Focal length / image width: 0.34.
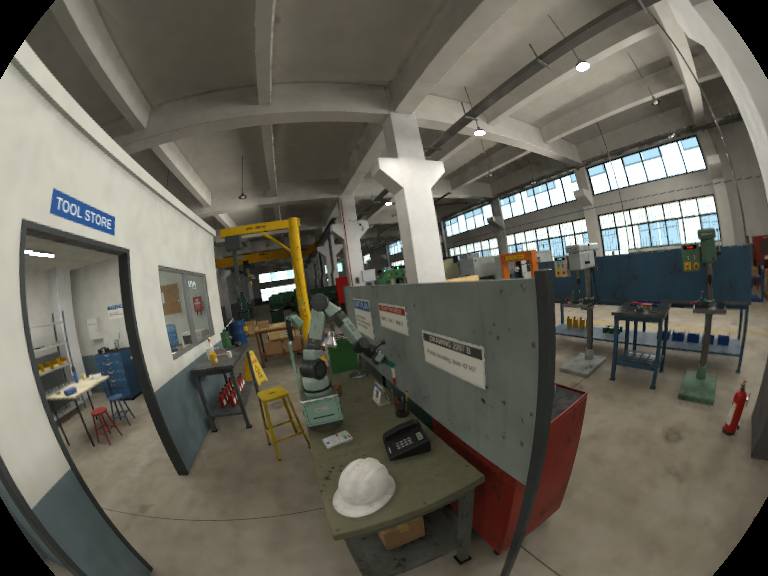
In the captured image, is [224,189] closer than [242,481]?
No

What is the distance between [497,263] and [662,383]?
925.2 centimetres

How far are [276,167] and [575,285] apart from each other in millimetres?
9237

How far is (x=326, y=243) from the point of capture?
52.012 ft

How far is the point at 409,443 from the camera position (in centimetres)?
106.3

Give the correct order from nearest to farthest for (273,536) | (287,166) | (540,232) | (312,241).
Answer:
(273,536), (287,166), (540,232), (312,241)

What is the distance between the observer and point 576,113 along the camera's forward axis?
5.231 m

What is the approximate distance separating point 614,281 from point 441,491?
3.684 meters

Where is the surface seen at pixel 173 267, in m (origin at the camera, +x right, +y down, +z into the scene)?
(-2.584, -0.252, 2.506)

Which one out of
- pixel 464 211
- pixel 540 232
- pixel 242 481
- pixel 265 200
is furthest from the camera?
pixel 540 232

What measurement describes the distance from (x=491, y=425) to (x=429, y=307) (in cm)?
55.7

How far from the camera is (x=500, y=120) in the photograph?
5.611 meters

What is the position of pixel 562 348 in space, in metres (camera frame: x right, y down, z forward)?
(3.013, 1.021, 3.658)

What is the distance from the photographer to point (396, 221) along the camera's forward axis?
17.481m

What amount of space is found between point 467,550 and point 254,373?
392.1cm

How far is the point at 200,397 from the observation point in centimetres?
259.7

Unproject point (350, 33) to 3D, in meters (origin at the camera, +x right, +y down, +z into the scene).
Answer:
(-0.586, -4.451, 3.045)

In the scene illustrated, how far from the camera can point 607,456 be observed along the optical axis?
121.8 cm

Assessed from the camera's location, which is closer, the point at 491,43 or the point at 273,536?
the point at 273,536

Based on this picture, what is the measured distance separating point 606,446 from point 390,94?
22.566 ft

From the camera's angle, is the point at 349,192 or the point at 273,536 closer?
the point at 273,536

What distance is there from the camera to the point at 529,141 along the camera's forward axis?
6488 mm

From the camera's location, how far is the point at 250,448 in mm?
2215
